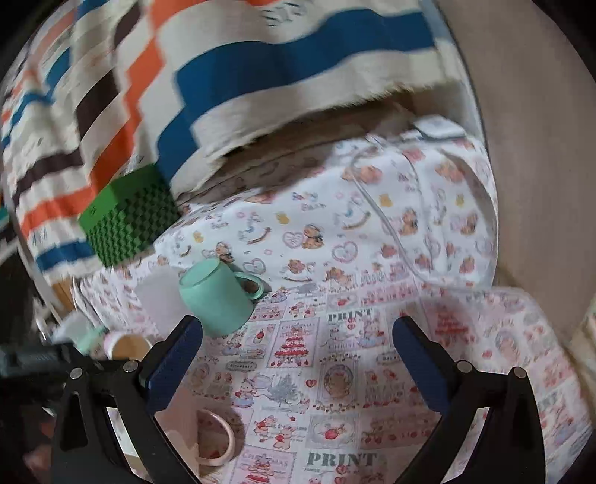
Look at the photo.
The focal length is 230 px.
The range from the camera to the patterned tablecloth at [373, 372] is 18.2 centimetres.
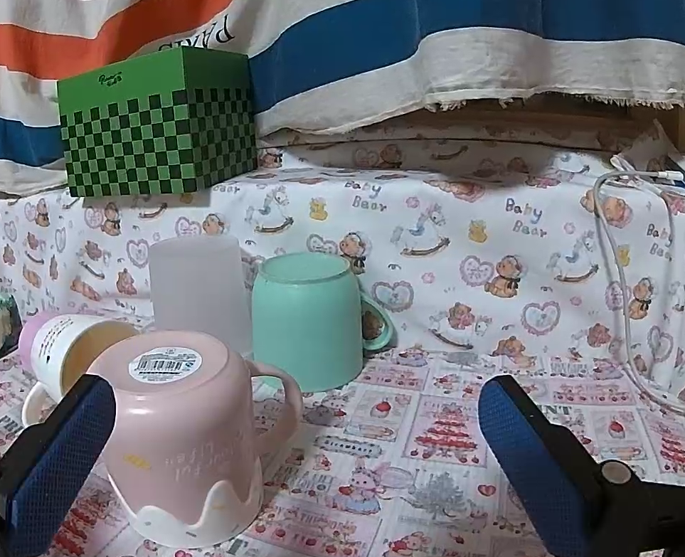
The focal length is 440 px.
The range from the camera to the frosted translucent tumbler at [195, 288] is 35.0 centimetres.
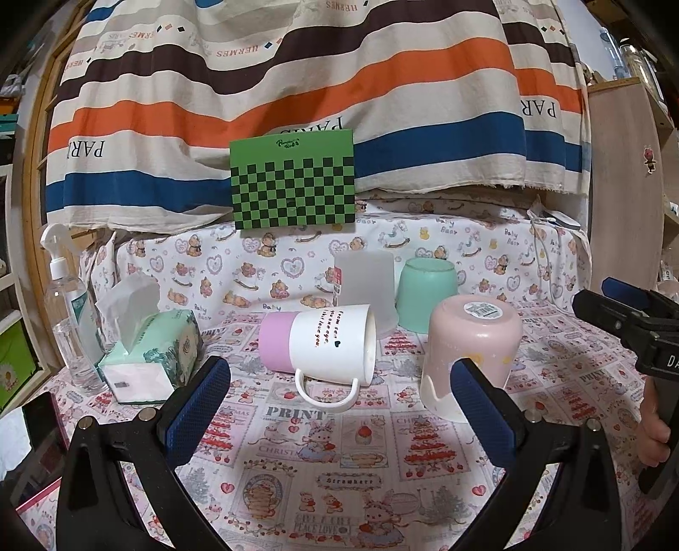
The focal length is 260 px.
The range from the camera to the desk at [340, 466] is 15.7 centimetres.
